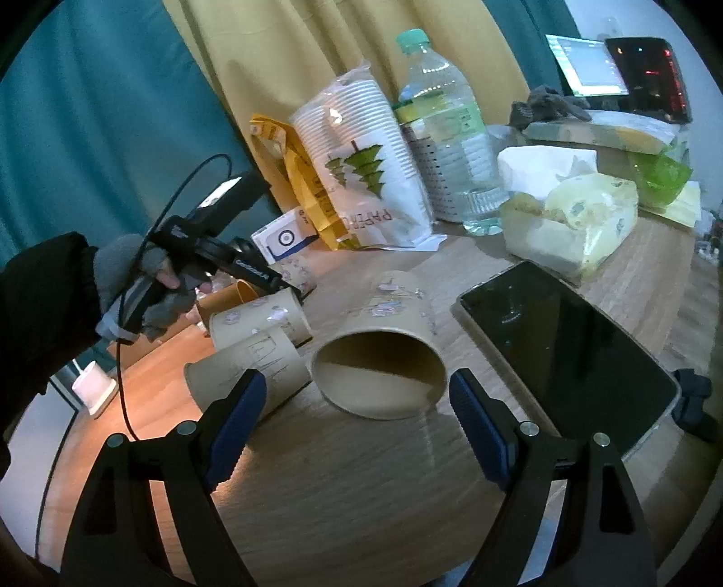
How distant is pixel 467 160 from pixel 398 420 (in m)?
0.245

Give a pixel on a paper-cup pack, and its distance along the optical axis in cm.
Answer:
(362, 167), 29.4 cm

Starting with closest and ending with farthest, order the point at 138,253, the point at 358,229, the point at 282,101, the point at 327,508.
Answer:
the point at 327,508 → the point at 138,253 → the point at 358,229 → the point at 282,101

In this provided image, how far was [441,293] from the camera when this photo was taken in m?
0.239

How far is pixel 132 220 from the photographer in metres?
0.469

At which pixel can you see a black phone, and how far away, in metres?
(561, 348), 0.127 metres

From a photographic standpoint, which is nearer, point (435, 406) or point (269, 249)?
point (435, 406)

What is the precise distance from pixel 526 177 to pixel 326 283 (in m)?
0.268

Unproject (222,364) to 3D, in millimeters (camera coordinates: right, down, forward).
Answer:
(-96, 48, 177)

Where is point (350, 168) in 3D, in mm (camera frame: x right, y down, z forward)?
(-8, -152, 306)

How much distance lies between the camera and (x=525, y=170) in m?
0.182

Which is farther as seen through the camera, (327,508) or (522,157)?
(522,157)

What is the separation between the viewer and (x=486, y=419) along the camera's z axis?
0.253 ft

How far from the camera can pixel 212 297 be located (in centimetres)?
33.3

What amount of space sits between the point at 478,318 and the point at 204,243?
0.225m

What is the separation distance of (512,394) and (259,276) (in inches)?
8.73

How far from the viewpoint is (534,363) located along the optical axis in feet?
0.428

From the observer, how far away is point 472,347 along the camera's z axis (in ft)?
0.575

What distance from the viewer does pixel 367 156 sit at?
0.923ft
